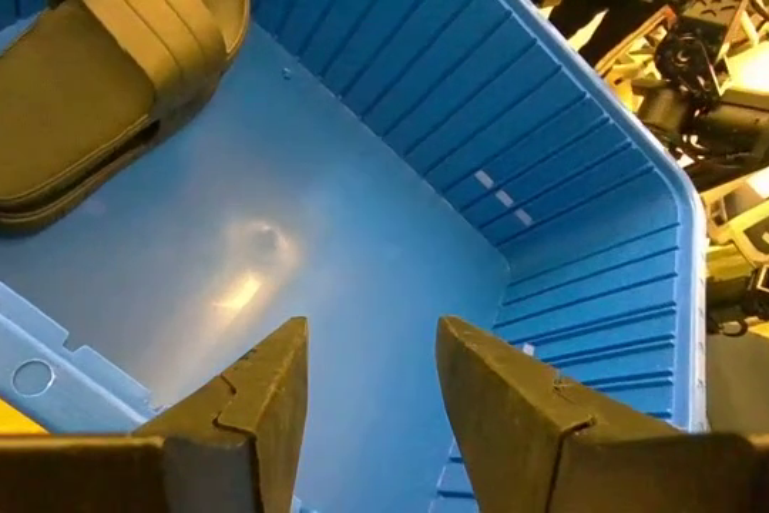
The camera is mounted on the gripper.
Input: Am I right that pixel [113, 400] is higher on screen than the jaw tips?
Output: no
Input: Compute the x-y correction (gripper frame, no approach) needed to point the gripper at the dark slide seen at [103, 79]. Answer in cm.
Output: left: 15.8 centimeters, up: 6.4 centimeters
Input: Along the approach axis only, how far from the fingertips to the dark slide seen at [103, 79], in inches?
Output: 8.3 inches
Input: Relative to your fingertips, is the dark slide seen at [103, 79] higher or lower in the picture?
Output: higher
